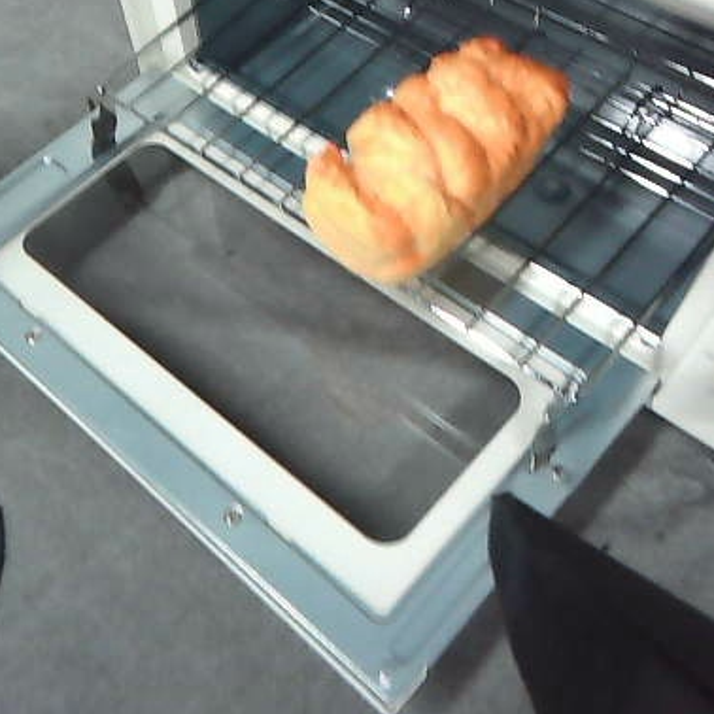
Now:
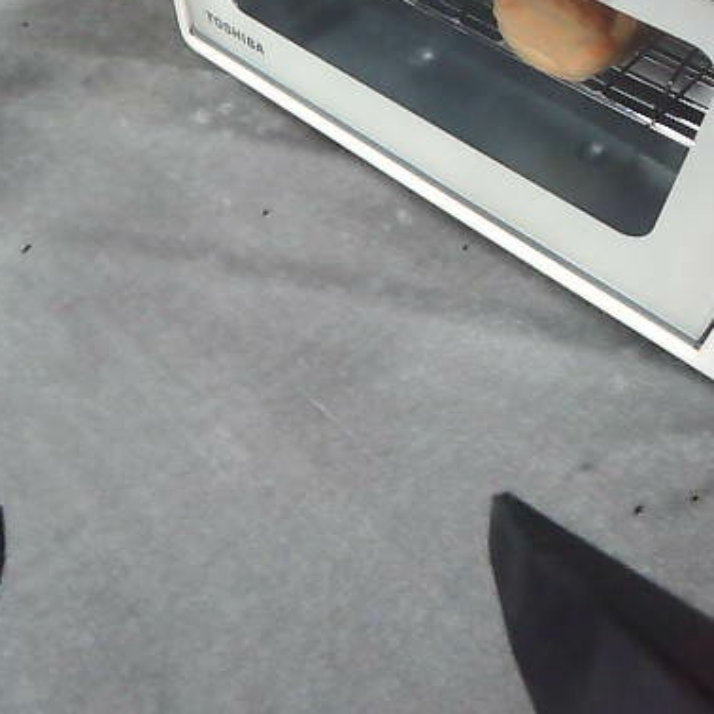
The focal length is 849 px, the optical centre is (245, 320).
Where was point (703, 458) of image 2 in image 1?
[665, 497]
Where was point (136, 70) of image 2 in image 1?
hidden
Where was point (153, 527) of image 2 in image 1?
[123, 584]
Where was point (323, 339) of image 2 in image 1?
[290, 384]
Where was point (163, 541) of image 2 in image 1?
[133, 598]
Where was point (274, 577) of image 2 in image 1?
[246, 631]
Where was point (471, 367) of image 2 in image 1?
[436, 410]
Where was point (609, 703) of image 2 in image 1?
on the gripper
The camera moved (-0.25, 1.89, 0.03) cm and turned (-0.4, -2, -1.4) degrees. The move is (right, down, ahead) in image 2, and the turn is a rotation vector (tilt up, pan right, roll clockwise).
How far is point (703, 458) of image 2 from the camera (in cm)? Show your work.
Match in image 1: (665, 497)
Lens distortion: small
With the camera's turn undone = (665, 497) rotated by (0.4, 2, 1.4) degrees = (697, 505)
Parallax in y = 505 - 458 = 47 px
Pixels from centre = 505 - 320 = 185 px
Depth = (focal length * move down - pixels from centre * move ahead) / parallax = (849 * 1.89 - 185 * 0.03) / 47 = (1604.61 - 5.55) / 47 = 1599.06 / 47 = 34.0 cm
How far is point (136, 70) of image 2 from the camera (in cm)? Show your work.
Match in image 1: hidden, so can't triangulate
Depth ~ 49.2 cm
